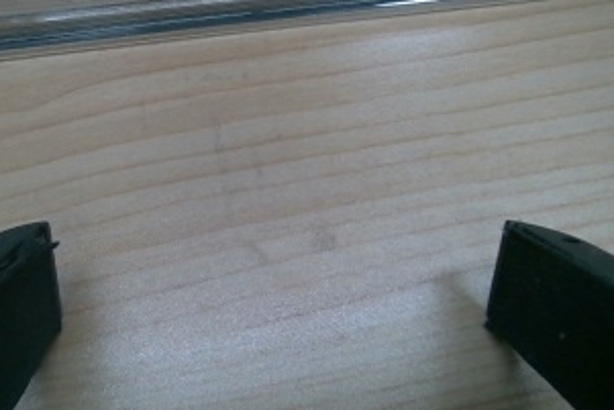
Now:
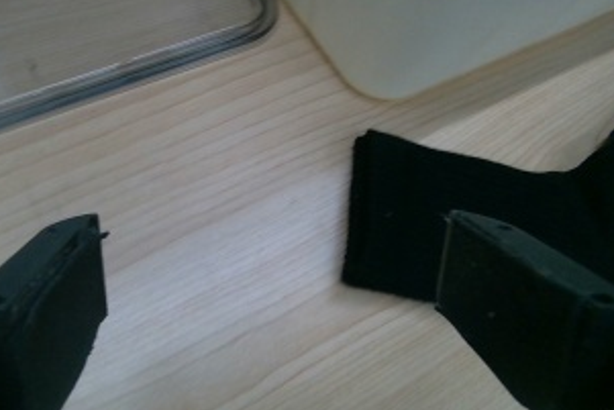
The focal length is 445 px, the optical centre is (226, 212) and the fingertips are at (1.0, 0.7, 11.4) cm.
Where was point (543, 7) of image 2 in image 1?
out of view
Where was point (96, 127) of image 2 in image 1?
[336, 59]
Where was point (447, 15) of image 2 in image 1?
out of view
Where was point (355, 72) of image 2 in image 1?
out of view
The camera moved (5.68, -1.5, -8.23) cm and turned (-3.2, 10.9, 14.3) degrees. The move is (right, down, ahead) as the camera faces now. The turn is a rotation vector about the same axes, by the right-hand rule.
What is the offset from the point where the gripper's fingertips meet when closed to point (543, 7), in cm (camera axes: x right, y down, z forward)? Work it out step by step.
Same point in image 1: out of view, so can't triangulate
Depth by eye ≈ 20.2 cm
Right of the camera ≈ 14.6 cm
Down from the camera ≈ -9.5 cm
From the fingertips = (right, down, depth) - fingertips = (14.6, -9.5, 20.2) - (1.0, 0.7, 11.4) = (13.6, -10.2, 8.8) cm
Would closing now pinch that exact spot? no
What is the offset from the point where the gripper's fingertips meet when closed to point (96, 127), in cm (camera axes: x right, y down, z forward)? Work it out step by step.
Same point in image 1: (336, 59)
Lens distortion: small
Corrected for the turn = (336, 59) rotated by (3.2, -10.9, -14.3) degrees = (208, 22)
Parallax in x = 208 - 96 = 112 px
Pixels from centre = 208 - 226 = -18 px
Depth = (focal length · move right - pixels from centre · move ahead) / parallax = (445 · 5.68 - (-18) · (-8.23)) / 112 = (2527.6 - 148.14) / 112 = 2379.46 / 112 = 21.2 cm
Right of the camera = (x - centre x) · depth / focal length = (96 - 226) · 21.2 / 445 = -6.2 cm
Down from the camera = (y - centre y) · depth / focal length = (127 - 212) · 21.2 / 445 = -4.0 cm
From the fingertips = (right, down, depth) - fingertips = (-6.2, -4.0, 21.2) - (1.0, 0.7, 11.4) = (-7.2, -4.7, 9.8) cm
Would closing now pinch that exact spot? no
